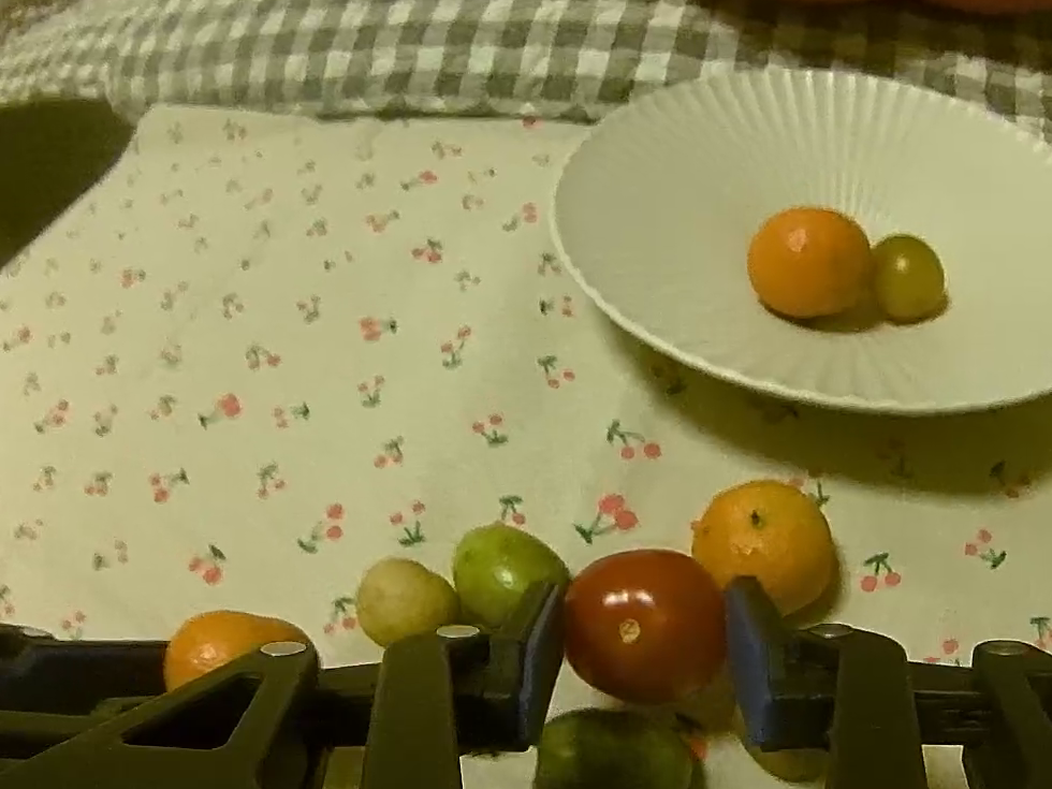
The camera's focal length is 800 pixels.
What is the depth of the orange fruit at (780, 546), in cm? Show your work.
Physical size ≈ 3.6 cm
Edge pixels: (704, 514), (835, 570)
Size in pixels = √((835 − 704)² + (570 − 514)²) = 142 px
Depth = focal length × physical size / size in pixels = 800 × 3.6 / 142 = 20.3 cm
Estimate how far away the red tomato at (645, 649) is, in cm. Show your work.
Physical size ≈ 2.8 cm
Edge pixels: (645, 550), (645, 703)
Size in pixels = 703 − 550 = 153 px
Depth = focal length × physical size / size in pixels = 800 × 2.8 / 153 = 14.6 cm
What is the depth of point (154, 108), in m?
0.420
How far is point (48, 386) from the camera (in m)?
0.275
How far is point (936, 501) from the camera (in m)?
0.224
